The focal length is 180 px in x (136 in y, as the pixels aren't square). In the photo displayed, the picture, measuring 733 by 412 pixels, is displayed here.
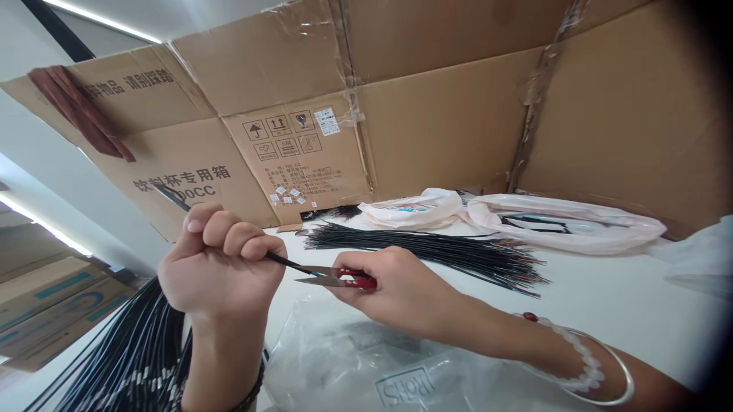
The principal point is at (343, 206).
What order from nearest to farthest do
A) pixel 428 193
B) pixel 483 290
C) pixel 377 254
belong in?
1. pixel 377 254
2. pixel 483 290
3. pixel 428 193

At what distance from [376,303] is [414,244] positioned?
349 mm

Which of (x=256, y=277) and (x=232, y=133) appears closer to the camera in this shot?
(x=256, y=277)

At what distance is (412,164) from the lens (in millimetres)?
597

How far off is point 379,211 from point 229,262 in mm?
463

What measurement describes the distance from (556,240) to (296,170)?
691mm

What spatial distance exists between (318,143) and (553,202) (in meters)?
0.665

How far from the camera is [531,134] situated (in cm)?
53.8

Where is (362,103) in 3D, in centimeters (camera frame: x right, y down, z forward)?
(5.1, -37.3, 49.7)

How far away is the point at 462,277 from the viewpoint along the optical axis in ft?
1.194

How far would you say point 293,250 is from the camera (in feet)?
1.800

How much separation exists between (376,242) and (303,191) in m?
0.343

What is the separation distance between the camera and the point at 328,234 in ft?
1.820

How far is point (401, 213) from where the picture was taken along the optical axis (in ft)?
1.670

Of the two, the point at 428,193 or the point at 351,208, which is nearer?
the point at 428,193

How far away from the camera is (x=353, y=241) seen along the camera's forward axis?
1.682ft

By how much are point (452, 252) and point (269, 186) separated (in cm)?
59.8

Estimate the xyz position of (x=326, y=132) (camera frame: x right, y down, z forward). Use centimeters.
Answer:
(-5.1, -28.7, 53.0)

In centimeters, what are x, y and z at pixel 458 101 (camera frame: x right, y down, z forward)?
(30.7, -37.4, 48.9)

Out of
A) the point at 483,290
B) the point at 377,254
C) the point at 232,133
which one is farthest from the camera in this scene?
the point at 232,133

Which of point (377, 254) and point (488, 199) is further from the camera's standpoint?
point (488, 199)

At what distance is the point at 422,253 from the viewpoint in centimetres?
42.3

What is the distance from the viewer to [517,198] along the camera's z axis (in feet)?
1.681
